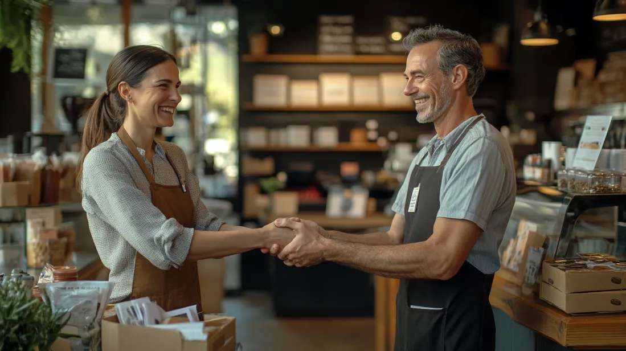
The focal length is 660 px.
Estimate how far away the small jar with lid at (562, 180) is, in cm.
279.7
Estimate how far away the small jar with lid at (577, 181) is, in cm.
265.6
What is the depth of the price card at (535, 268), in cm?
262.1
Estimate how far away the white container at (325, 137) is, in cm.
769.5
